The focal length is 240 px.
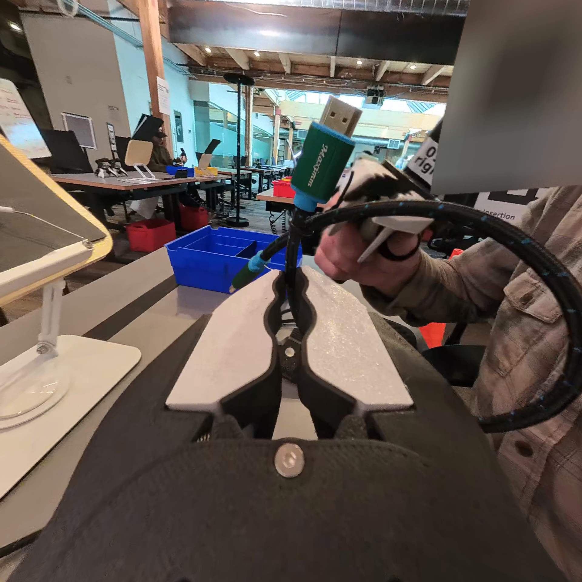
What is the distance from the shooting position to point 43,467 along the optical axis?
0.24 metres

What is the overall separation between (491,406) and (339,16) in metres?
4.71

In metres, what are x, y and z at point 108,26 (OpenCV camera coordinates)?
(-3.290, -4.761, 4.391)

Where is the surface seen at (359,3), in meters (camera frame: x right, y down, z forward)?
(0.757, -3.198, 2.716)

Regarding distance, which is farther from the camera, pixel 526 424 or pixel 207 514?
pixel 526 424

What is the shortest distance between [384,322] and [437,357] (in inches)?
16.19

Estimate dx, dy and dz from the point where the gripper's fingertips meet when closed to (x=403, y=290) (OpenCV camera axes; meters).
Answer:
(0.163, 0.010, 0.210)

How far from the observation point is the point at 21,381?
0.32 metres

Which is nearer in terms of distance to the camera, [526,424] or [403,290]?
[526,424]

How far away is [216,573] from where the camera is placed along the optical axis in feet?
0.12

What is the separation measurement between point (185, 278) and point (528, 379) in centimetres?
61.1

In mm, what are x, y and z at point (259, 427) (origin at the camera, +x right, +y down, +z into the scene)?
(-39, 168, 300)

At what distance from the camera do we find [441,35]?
3.06 meters

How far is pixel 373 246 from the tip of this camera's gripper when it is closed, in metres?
0.07

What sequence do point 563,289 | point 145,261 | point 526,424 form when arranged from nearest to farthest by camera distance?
1. point 563,289
2. point 526,424
3. point 145,261

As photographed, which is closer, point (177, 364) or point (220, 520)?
point (220, 520)

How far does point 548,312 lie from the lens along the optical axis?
0.858ft

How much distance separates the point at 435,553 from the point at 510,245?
0.276ft

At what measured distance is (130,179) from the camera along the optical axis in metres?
2.29

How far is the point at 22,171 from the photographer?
0.31m

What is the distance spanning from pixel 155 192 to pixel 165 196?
698 mm

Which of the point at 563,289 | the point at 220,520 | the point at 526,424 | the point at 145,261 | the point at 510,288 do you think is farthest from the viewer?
the point at 145,261

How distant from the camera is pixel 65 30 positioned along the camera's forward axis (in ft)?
15.77

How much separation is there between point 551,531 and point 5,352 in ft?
2.23

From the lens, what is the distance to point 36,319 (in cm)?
43.8

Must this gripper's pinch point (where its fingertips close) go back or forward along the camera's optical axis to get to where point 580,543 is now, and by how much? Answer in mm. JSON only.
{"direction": "forward", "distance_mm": 47}

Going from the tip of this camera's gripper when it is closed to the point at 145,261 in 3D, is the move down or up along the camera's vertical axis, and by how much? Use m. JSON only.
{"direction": "up", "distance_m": 0.075}
